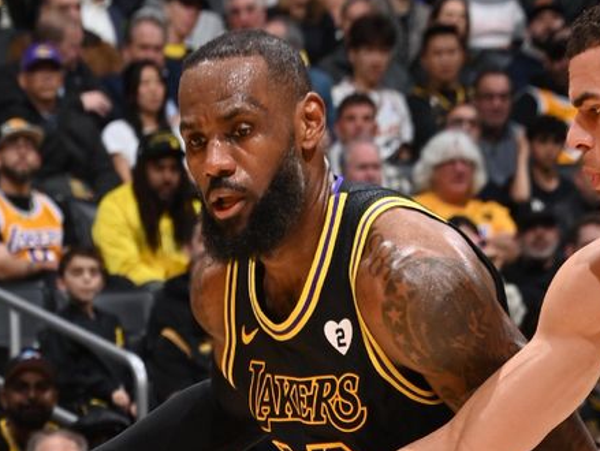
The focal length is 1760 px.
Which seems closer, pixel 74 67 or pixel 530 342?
pixel 530 342

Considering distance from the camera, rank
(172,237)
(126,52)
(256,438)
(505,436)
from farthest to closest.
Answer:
(126,52) → (172,237) → (256,438) → (505,436)

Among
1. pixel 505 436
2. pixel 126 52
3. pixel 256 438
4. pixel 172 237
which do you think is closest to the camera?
pixel 505 436

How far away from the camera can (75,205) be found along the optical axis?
10260 mm

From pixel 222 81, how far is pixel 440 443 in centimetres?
92

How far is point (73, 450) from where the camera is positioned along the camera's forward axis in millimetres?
7183

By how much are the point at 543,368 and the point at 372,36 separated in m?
8.31

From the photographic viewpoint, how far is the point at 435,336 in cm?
356

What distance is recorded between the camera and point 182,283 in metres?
9.17

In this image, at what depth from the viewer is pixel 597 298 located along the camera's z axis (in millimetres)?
3493

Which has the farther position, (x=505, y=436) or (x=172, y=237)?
(x=172, y=237)

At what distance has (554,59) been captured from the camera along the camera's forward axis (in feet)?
41.8

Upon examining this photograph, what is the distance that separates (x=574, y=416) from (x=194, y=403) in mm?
1016

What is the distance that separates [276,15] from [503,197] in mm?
2345

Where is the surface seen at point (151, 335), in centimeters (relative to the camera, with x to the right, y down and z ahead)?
(-77, 57, 905)

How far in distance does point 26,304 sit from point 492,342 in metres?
5.45

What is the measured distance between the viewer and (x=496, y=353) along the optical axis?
11.8 ft

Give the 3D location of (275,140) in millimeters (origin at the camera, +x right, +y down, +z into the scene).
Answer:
(-53, -184, 3803)

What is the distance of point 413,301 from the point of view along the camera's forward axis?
11.7ft

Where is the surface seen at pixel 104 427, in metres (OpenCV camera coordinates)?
(-0.88, 0.90, 7.86)

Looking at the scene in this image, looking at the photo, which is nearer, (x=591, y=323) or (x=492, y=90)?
(x=591, y=323)

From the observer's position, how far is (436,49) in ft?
39.2

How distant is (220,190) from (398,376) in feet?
1.79
